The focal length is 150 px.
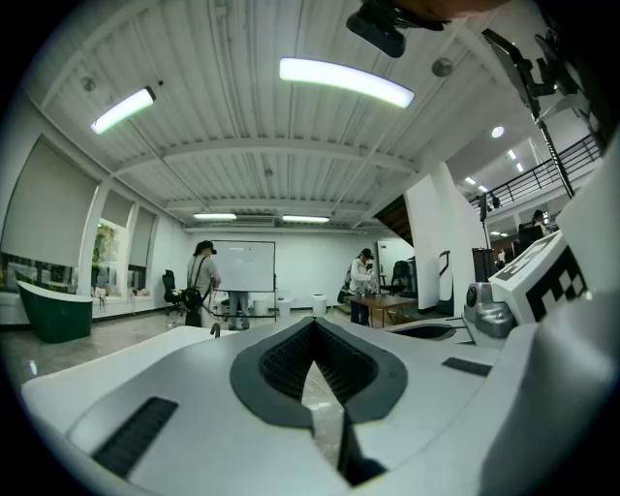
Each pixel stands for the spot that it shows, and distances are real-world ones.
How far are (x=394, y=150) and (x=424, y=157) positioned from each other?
19.90 inches

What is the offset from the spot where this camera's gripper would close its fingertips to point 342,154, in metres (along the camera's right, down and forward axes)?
(0.407, -1.302, 1.693)

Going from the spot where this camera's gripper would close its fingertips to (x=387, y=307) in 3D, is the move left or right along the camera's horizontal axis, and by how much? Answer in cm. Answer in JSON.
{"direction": "right", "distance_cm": 86.2}

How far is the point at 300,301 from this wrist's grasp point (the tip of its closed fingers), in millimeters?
4591

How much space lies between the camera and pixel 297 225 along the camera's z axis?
4.684 metres

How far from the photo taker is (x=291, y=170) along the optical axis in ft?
7.844

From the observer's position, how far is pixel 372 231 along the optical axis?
4752 millimetres

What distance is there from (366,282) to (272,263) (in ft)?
5.552

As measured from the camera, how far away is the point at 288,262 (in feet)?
14.868

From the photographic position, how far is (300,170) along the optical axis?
240.8cm

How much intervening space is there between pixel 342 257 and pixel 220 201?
3909 mm

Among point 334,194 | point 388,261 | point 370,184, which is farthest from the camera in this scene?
point 388,261

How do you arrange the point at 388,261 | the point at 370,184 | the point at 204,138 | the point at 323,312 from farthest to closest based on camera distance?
1. the point at 388,261
2. the point at 323,312
3. the point at 370,184
4. the point at 204,138

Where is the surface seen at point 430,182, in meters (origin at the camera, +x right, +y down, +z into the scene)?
(2.143, -1.141, 2.112)

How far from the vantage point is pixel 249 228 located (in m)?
4.109

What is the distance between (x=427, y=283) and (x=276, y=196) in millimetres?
3556

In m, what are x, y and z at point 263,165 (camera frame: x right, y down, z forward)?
(-0.803, -1.344, 2.210)

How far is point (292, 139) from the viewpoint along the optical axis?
5.598 feet

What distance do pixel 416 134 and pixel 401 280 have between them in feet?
10.630

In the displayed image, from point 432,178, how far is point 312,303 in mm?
4097

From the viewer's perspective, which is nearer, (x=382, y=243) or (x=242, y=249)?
(x=242, y=249)

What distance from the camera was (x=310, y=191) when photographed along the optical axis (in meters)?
3.045

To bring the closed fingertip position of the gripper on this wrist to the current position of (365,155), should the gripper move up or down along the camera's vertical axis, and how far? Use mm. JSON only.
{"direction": "up", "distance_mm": 1353}

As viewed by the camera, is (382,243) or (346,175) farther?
(382,243)

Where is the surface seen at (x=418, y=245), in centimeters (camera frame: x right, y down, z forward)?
(191.0, 0.2, 229.1)

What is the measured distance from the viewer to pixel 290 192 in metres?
3.081

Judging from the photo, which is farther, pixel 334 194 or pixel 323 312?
pixel 323 312
